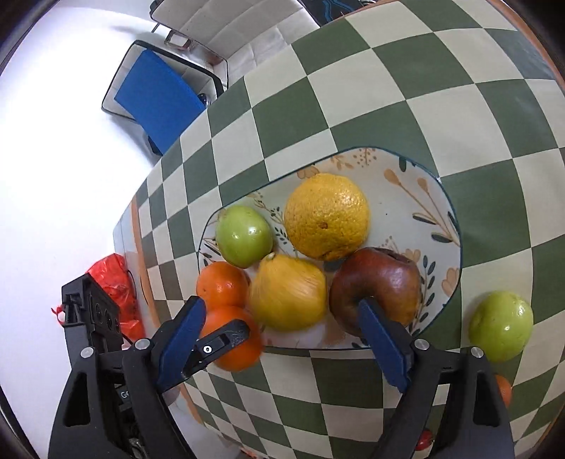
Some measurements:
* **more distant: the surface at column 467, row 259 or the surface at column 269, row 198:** The surface at column 269, row 198
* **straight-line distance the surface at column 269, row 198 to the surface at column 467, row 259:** 18 cm
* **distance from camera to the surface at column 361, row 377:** 18 cm
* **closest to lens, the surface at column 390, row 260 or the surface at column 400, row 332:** The surface at column 400, row 332
